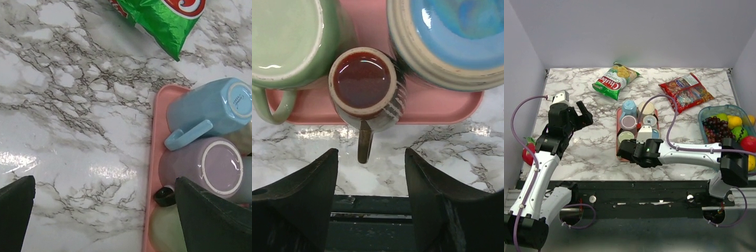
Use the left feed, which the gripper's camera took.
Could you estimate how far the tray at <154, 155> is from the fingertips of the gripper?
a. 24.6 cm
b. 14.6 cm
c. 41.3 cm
a
